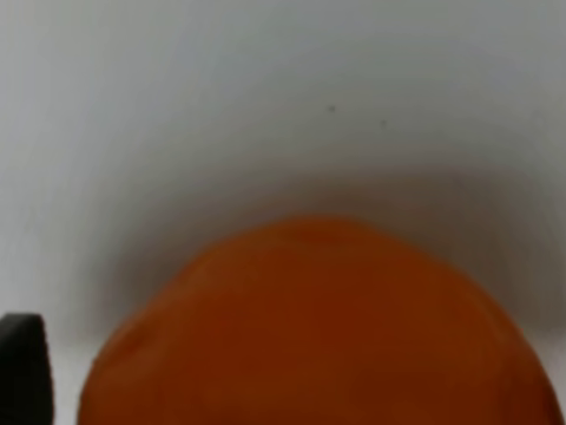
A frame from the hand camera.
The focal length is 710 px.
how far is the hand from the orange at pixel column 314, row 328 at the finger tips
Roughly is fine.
1 in
